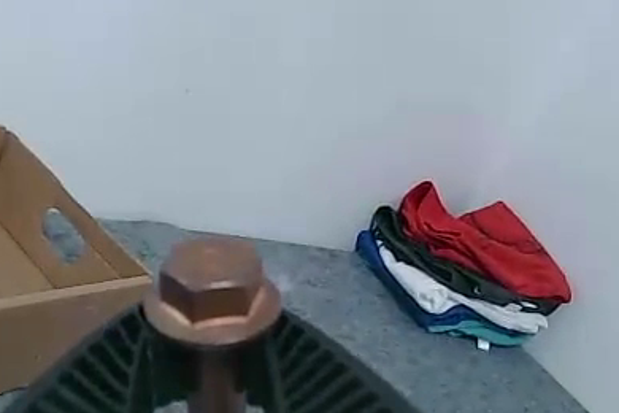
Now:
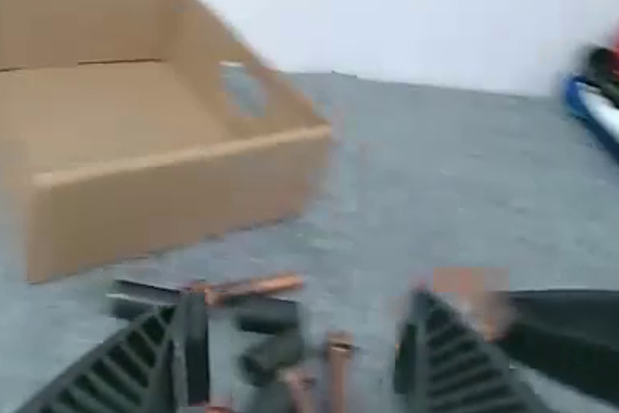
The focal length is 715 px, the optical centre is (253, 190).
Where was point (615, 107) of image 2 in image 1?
[399, 259]
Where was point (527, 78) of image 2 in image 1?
[331, 232]
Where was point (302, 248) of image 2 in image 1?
hidden
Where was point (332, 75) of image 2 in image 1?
[152, 223]
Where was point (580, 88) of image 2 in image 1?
[374, 243]
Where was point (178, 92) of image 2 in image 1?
out of view
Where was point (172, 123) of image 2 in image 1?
out of view
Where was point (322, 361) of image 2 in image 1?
out of view
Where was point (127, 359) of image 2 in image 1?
on the gripper
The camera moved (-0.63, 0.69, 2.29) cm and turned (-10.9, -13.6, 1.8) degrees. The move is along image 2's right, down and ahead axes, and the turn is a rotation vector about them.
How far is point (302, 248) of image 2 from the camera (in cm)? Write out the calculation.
Match in image 1: hidden, so can't triangulate
Estimated depth ≈ 43.6 cm
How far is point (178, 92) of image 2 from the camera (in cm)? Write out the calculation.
Match in image 1: out of view, so can't triangulate
Estimated depth ≈ 52.7 cm
